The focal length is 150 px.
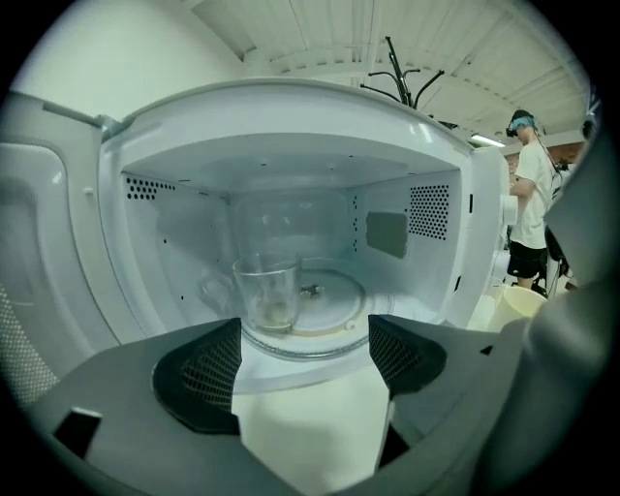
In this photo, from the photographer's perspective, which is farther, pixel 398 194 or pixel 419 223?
pixel 398 194

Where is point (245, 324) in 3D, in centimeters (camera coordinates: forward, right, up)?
(15.4, -7.4, -9.3)

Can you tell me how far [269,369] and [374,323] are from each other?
106mm

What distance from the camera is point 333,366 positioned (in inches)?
4.52

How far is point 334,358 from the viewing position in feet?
0.381

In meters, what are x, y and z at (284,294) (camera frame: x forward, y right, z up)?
(0.138, -0.023, -0.047)

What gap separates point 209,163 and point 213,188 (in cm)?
11.2

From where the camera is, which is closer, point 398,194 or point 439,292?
point 439,292

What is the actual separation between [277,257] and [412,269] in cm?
27.6

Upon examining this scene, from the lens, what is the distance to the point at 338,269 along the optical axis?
0.303m

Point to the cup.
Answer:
[267, 294]

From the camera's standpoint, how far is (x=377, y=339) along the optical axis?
0.243 ft

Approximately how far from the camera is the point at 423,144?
3.21 inches

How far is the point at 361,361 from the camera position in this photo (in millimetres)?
124

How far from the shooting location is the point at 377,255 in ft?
0.879

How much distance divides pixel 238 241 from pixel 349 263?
0.842 feet

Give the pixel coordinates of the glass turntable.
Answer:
[333, 313]

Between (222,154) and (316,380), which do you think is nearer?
(222,154)

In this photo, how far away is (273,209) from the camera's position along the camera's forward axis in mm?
319
